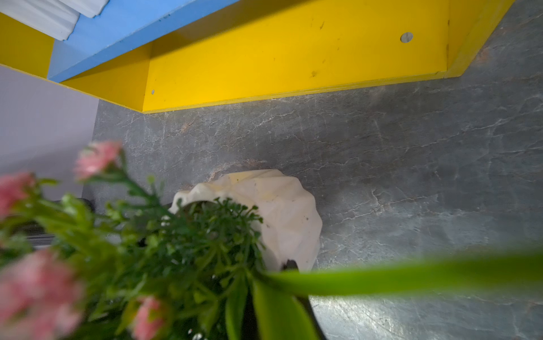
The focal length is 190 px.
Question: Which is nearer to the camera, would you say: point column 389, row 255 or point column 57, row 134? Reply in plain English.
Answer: Point column 389, row 255 is the nearer one.

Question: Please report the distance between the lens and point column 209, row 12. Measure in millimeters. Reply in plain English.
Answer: Around 127 mm.

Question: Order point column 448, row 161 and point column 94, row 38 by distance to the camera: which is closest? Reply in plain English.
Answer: It looks like point column 448, row 161 is nearer.

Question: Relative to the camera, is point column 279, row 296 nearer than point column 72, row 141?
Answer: Yes.

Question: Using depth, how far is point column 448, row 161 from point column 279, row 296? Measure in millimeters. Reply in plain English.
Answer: Straight line: 180 mm.

